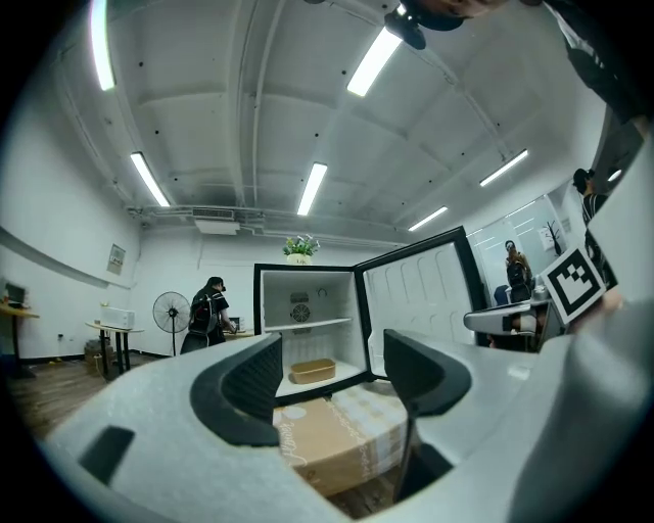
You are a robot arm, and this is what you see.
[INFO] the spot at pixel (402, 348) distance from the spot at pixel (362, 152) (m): 3.27
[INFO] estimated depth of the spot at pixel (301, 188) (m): 3.18
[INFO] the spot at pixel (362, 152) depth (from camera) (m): 2.53
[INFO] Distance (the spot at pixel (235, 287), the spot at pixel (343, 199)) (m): 3.34
